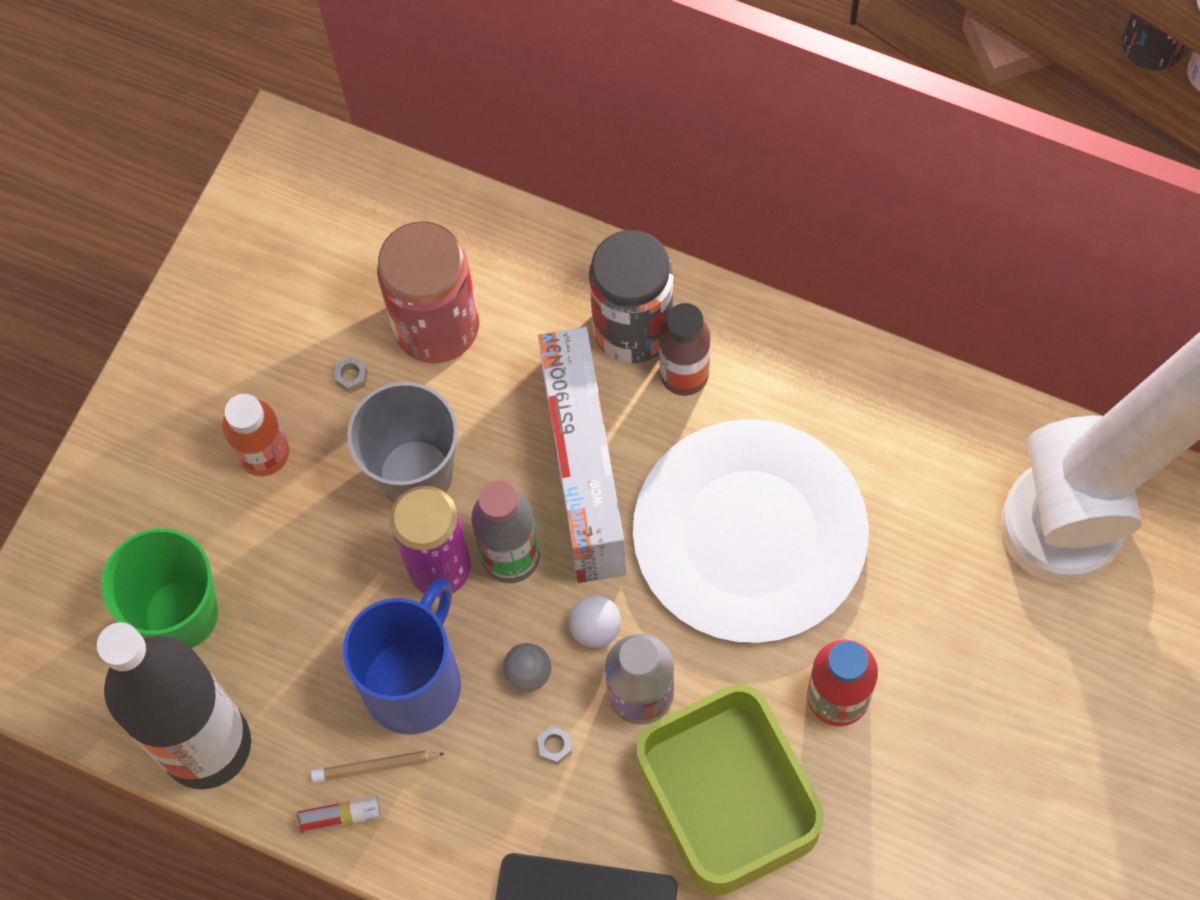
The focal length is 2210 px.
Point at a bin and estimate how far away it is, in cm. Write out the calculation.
Pixel: (729, 789)
Edges: (687, 706), (772, 871)
Apparent span = √((772 − 687)² + (871 − 706)²) = 186 px
Real span ≈ 14.4 cm
Distance = focal length × real span / apparent span = 2210 × 14.4 / 186 = 171.1 cm
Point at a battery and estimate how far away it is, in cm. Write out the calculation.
Pixel: (338, 814)
Edges: (297, 822), (379, 806)
Apparent span = √((379 − 297)² + (822 − 806)²) = 84 px
Real span ≈ 6.7 cm
Distance = focal length × real span / apparent span = 2210 × 6.7 / 84 = 176.3 cm
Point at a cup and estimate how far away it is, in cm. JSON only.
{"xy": [161, 586], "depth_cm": 185.1}
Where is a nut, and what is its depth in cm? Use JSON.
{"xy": [548, 736], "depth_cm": 179.0}
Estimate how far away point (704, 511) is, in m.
1.862
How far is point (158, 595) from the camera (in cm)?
185.1
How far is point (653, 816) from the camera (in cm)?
177.6
